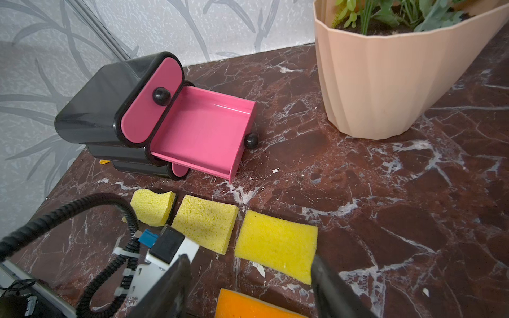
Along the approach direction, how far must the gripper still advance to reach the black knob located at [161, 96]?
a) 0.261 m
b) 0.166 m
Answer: a) 0.261 m
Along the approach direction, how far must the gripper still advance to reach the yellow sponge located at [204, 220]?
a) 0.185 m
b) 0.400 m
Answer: a) 0.185 m
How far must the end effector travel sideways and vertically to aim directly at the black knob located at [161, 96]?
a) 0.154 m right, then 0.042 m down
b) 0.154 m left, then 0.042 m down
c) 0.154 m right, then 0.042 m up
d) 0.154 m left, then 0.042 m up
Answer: d) 0.154 m left, then 0.042 m up
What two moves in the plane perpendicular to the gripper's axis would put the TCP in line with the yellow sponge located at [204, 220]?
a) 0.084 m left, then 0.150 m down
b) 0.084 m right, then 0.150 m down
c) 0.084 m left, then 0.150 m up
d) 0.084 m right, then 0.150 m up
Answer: a) 0.084 m left, then 0.150 m down
